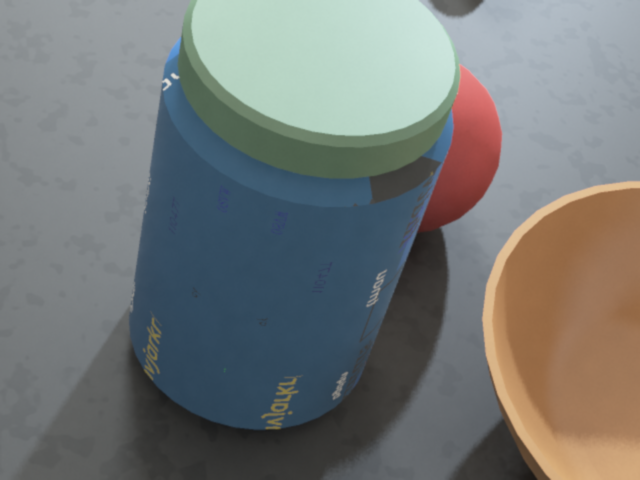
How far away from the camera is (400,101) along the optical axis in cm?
31.7

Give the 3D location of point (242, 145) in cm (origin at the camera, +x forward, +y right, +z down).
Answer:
(31.1, -1.9, -2.3)

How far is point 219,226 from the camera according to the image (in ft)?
1.081

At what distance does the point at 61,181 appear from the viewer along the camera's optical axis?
450 millimetres

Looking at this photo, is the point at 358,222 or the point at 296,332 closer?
the point at 358,222

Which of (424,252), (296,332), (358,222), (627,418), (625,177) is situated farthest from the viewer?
(625,177)

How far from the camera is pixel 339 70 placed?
320mm

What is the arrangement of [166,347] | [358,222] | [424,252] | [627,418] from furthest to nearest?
[424,252]
[627,418]
[166,347]
[358,222]

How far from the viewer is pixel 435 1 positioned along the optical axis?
0.563m

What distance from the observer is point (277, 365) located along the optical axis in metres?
0.366

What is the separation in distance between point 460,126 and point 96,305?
0.135m

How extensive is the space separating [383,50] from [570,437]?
6.20 inches

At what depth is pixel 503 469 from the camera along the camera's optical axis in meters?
0.407

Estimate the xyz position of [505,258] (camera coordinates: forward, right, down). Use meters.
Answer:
(0.404, 0.059, 0.006)

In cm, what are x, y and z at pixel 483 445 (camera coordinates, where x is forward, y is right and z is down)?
(41.2, 5.3, 6.7)

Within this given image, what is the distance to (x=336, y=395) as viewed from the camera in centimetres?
39.6

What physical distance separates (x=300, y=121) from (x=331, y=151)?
0.010m

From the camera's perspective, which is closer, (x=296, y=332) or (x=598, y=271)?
(x=296, y=332)

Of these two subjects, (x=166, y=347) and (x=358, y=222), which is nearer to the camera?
(x=358, y=222)

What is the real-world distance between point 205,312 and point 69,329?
0.073 m

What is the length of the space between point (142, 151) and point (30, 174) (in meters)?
0.042

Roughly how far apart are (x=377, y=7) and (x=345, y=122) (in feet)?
0.156

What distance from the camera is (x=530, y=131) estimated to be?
51.8cm
